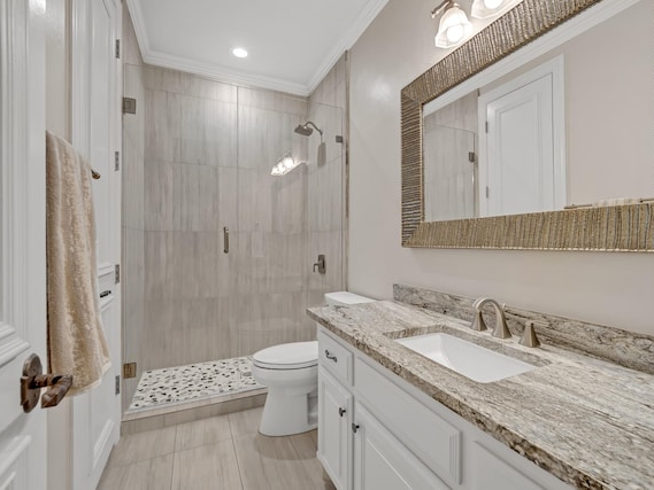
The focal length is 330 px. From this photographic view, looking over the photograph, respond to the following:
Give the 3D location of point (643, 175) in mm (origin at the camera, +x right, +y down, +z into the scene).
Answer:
(810, -180, 827)

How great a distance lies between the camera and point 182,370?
8.72ft

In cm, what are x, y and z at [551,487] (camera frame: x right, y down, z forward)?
(36, 39, 52)

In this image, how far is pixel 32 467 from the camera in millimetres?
605

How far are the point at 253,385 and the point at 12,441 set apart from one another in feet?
6.50

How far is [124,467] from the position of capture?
5.63ft

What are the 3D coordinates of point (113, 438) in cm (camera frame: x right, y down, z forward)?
(-112, 102, 180)

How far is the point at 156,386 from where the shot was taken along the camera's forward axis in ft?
7.91

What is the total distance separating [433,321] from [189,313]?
6.81ft

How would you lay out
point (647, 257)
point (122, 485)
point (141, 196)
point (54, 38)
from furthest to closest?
point (141, 196), point (122, 485), point (54, 38), point (647, 257)

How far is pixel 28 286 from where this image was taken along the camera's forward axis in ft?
2.00

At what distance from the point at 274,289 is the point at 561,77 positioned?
2358mm

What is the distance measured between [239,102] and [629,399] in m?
2.95

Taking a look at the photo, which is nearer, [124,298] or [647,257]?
[647,257]

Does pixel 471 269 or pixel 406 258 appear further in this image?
pixel 406 258

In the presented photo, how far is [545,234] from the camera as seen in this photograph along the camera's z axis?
106cm

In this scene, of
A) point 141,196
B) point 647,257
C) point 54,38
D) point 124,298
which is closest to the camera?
point 647,257

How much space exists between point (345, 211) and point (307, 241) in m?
0.57

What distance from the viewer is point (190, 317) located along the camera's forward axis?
273cm

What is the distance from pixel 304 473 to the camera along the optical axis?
1647 mm

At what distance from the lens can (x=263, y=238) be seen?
285cm

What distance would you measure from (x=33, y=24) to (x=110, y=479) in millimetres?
1884

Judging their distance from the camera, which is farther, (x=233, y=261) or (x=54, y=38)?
(x=233, y=261)
